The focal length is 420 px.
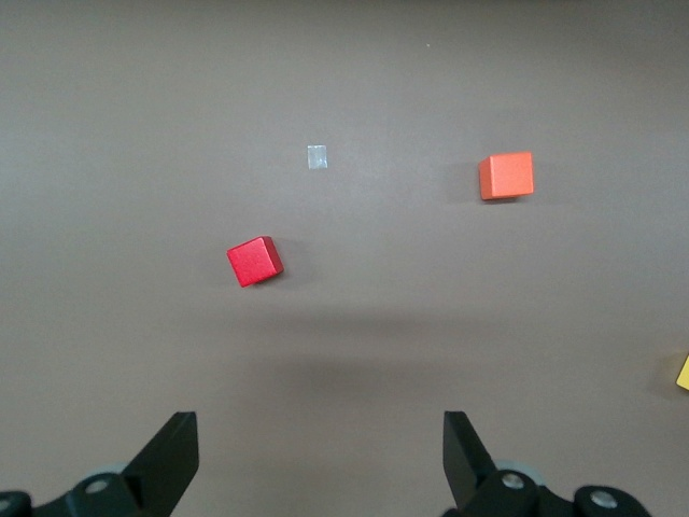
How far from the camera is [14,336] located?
1.881 feet

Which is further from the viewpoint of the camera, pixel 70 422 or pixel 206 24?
pixel 70 422

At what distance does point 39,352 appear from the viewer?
0.574 metres

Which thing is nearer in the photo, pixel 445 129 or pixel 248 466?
pixel 445 129

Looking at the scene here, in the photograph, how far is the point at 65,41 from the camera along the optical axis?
542 millimetres

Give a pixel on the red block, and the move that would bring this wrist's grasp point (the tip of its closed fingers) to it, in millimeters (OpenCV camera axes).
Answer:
[255,262], offset (-101, -63, 342)

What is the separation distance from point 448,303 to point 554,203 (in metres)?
0.188

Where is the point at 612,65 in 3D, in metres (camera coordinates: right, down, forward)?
(0.332, -0.249, 0.520)

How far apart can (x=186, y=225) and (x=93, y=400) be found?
27.9 cm

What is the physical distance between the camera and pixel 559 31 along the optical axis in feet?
1.704

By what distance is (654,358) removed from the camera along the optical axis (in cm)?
54.4

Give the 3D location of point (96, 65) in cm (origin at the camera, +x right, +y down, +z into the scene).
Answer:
(-33.0, -26.0, 54.3)

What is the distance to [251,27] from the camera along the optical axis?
0.533 m

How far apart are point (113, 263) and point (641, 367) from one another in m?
0.718

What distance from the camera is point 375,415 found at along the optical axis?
0.563 meters

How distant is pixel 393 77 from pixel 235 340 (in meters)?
0.403

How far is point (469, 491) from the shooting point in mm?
116
